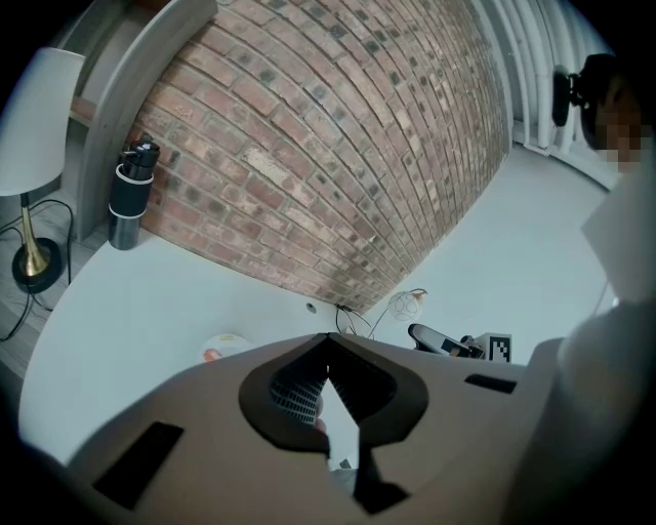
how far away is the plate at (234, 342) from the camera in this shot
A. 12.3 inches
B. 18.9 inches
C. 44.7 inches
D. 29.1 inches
A. 12.3 inches
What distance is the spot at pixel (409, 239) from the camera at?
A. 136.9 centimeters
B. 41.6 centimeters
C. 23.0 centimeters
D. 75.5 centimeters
D. 75.5 centimeters
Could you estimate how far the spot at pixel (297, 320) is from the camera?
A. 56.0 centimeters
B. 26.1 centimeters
A. 56.0 centimeters
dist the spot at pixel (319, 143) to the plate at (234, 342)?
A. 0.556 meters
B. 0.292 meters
A. 0.556 meters
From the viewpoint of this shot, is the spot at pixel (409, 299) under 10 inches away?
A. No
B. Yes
A. No
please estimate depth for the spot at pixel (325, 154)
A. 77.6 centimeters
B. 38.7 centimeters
B. 38.7 centimeters
